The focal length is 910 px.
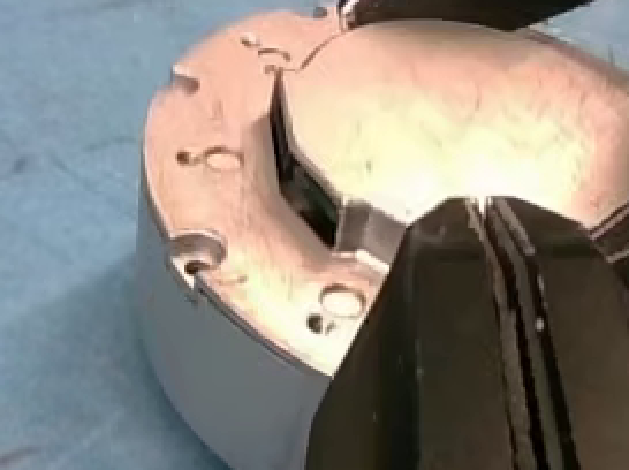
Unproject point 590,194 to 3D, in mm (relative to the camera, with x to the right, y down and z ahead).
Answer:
(36, -5, 115)

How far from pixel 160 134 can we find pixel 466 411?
7.1 cm

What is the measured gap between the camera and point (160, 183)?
11.7 centimetres

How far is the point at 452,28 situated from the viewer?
14.2cm

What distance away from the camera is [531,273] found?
7.8cm

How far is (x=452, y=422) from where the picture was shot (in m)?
0.064

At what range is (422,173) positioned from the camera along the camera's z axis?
0.116 metres

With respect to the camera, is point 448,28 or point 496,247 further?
point 448,28

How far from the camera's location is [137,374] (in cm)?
13.9

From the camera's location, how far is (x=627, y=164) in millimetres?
121

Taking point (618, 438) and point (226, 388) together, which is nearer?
point (618, 438)

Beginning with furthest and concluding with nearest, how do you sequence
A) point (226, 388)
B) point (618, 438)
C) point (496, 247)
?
point (226, 388), point (496, 247), point (618, 438)

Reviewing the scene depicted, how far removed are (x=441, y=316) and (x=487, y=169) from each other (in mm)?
50

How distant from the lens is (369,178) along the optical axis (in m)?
0.114

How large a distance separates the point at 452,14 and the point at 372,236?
5.3cm

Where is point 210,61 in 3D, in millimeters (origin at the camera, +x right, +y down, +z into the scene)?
(-15, -26, 134)

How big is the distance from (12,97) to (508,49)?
0.106 metres

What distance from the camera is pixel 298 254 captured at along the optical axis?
0.110 m

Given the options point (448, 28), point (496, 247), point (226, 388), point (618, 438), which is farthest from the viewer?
point (448, 28)

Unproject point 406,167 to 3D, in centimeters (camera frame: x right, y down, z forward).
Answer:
(1.2, -0.9, 11.7)

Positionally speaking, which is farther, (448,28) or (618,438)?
(448,28)

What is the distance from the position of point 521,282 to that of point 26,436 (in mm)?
78

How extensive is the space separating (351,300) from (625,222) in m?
0.033
